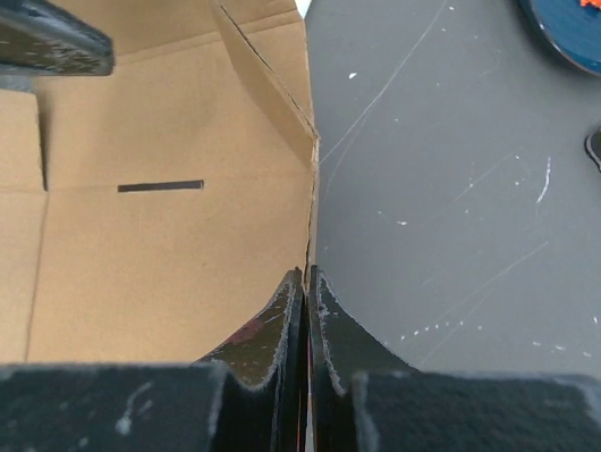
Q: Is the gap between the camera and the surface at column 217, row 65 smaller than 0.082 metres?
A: no
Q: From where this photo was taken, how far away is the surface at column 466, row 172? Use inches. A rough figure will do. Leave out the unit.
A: 13
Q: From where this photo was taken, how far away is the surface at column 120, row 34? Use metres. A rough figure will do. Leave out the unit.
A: 0.20
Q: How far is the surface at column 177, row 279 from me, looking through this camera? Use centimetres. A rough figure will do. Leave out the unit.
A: 21
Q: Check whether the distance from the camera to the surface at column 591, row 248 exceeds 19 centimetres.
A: yes
